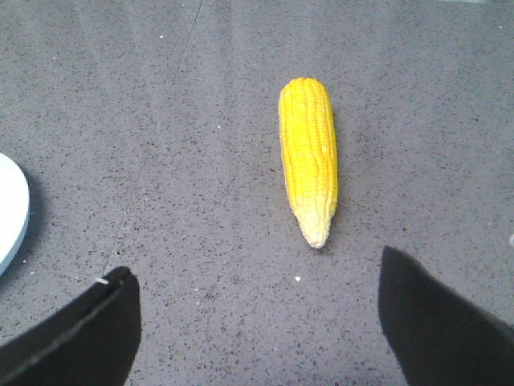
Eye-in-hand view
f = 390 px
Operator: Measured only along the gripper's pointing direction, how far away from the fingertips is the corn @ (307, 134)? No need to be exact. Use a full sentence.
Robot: Along where the gripper points, the separation between its tips and the corn @ (307, 134) is 9 in.
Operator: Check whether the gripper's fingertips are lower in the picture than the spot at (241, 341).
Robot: No.
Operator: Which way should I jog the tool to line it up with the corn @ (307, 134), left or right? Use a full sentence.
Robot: With respect to the fingers, the corn @ (307, 134) is located on the right.
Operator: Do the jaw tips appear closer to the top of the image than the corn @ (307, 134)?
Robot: No.
